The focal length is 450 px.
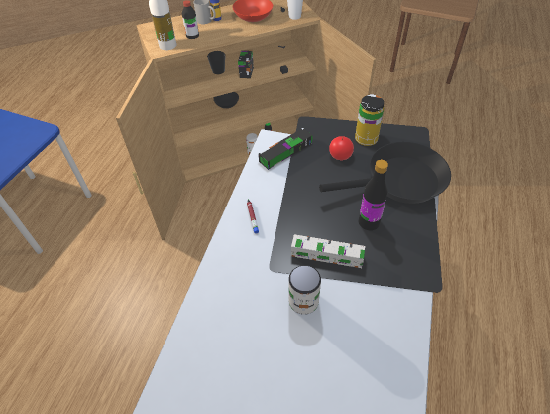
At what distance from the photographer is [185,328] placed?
1071 millimetres

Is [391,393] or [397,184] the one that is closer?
[391,393]

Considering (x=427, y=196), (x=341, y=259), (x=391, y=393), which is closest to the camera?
(x=391, y=393)

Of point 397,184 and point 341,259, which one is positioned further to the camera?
point 397,184

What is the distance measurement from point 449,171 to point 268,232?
568 mm

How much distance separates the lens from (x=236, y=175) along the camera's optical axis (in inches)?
96.88

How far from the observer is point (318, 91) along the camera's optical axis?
230.7 cm

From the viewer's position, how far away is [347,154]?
1373mm

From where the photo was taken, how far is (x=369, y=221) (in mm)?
1208

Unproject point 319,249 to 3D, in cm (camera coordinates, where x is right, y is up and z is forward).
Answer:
(11.5, -10.9, 114.6)

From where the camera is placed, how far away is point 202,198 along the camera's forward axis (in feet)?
7.746

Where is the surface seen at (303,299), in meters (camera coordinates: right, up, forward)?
(0.066, -0.211, 1.023)

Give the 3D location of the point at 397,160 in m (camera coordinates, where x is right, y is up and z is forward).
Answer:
(0.388, 0.147, 1.403)

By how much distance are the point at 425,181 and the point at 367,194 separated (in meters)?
0.303

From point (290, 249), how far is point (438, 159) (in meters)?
0.549

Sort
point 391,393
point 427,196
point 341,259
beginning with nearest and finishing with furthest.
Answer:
point 391,393, point 341,259, point 427,196

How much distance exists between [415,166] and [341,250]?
43.3 cm

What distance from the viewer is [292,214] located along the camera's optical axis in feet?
4.198

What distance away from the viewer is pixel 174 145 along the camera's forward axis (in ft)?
7.250

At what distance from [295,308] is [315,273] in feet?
0.352

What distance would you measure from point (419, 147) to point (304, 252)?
53.4cm

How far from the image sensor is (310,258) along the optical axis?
3.862 ft
